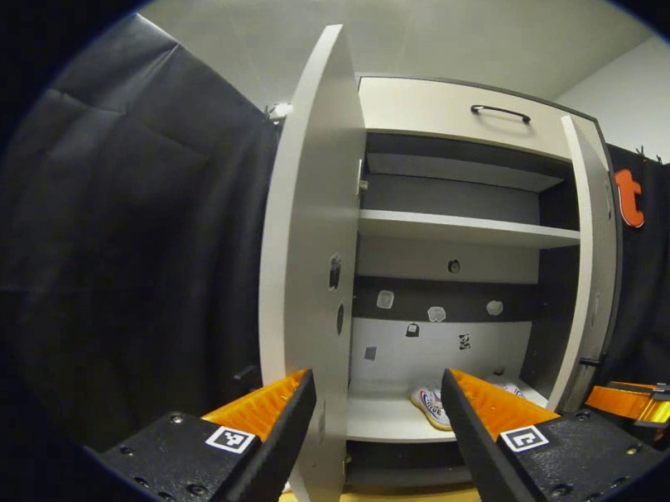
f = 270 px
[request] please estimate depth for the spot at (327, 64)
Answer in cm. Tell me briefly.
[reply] Depth: 14.2cm.
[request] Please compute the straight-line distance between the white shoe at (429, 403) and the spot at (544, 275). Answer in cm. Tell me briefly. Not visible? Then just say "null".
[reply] Approximately 46.9cm.
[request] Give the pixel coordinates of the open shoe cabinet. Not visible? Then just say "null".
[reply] (461, 228)
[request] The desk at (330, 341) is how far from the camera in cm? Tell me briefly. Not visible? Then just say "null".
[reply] null
